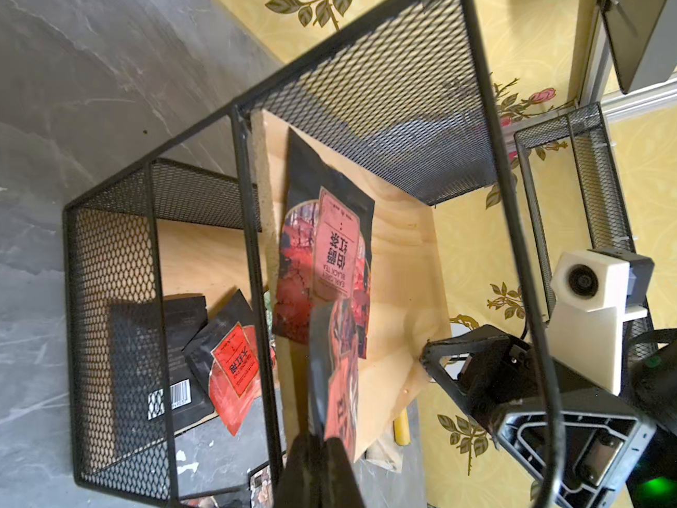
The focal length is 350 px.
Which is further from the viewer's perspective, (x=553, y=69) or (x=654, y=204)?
(x=654, y=204)

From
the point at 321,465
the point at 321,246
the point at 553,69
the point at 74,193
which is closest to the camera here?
the point at 321,465

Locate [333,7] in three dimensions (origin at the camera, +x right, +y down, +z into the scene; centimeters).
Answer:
(-0.9, -29.7, 45.2)

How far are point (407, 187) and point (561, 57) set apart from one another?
490 millimetres

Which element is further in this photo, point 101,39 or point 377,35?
point 101,39

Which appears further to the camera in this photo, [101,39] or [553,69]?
[553,69]

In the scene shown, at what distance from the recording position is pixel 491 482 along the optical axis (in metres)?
0.750

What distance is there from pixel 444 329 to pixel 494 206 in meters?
0.554

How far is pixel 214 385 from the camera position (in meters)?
0.277

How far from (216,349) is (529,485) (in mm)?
743

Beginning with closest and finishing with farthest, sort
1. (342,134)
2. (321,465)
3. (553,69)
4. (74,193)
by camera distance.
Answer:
1. (321,465)
2. (342,134)
3. (74,193)
4. (553,69)

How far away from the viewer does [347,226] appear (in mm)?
182

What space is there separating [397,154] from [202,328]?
195 millimetres

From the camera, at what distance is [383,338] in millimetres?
215

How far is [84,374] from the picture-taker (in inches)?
7.89

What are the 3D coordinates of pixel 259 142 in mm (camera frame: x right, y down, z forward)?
(-34, -44, 146)

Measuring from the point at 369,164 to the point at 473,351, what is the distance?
0.149 meters

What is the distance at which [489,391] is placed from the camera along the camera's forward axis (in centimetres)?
28.1

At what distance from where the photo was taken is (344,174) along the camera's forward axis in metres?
0.199

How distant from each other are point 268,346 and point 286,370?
0.45 inches

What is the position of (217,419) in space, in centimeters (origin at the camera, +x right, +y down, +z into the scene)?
(-10.7, 13.6, 29.6)

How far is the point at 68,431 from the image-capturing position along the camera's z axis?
19.8 centimetres

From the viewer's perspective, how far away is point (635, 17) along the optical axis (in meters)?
0.365
